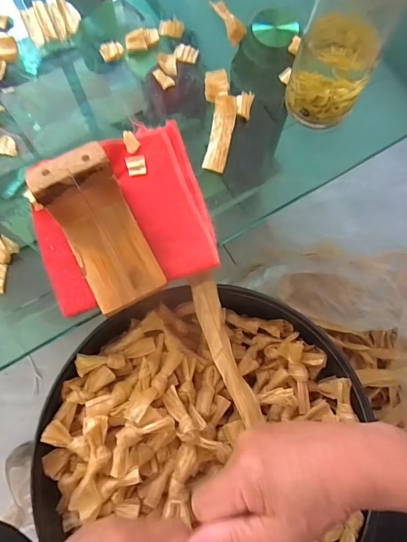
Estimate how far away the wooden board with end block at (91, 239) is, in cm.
29.2
